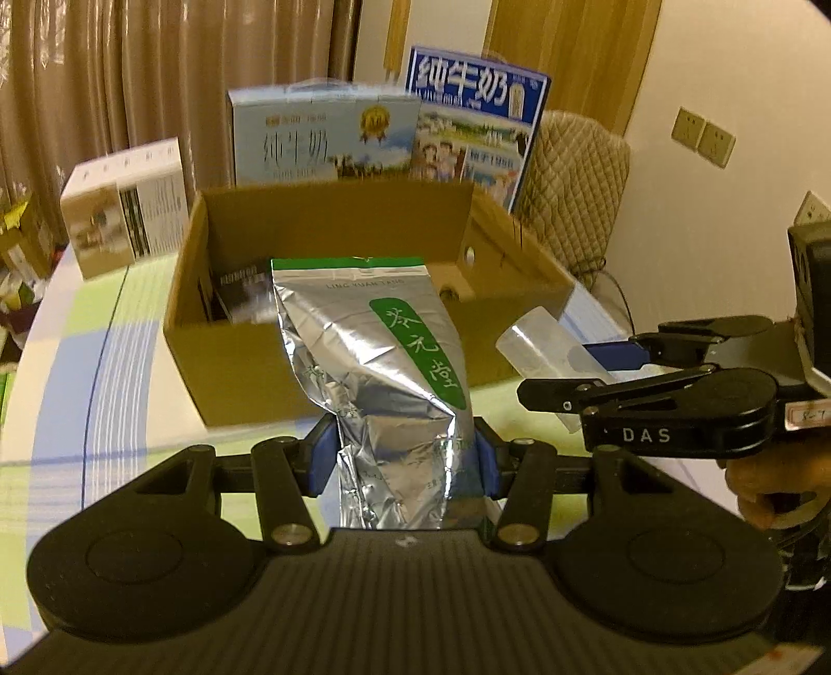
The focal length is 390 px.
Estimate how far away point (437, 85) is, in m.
0.525
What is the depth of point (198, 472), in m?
0.076
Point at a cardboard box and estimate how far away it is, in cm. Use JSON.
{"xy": [122, 202], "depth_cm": 37.9}
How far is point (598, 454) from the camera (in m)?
0.088
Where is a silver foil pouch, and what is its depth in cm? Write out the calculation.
Location: (373, 348)
Edge pixels: (312, 401), (465, 379)
Size in the image = sqrt((465 - 312)^2 + (401 - 379)^2) = 155 px
Real size: about 5.8 cm
Depth = focal length * real size / size in the image = 390 * 5.8 / 155 = 14.6 cm
